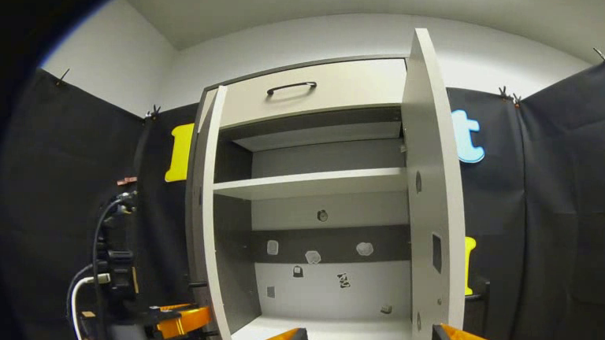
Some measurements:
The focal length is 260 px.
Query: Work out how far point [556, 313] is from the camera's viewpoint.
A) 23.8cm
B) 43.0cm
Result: B) 43.0cm
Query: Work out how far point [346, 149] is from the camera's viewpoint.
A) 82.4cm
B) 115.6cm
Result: A) 82.4cm
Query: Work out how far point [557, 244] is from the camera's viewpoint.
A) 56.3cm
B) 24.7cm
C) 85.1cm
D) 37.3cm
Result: A) 56.3cm
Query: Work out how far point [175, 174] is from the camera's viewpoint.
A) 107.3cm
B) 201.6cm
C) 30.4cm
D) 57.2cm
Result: A) 107.3cm
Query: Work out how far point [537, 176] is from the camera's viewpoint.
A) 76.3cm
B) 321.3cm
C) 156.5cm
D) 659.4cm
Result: A) 76.3cm
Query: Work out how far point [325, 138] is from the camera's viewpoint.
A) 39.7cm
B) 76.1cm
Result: B) 76.1cm
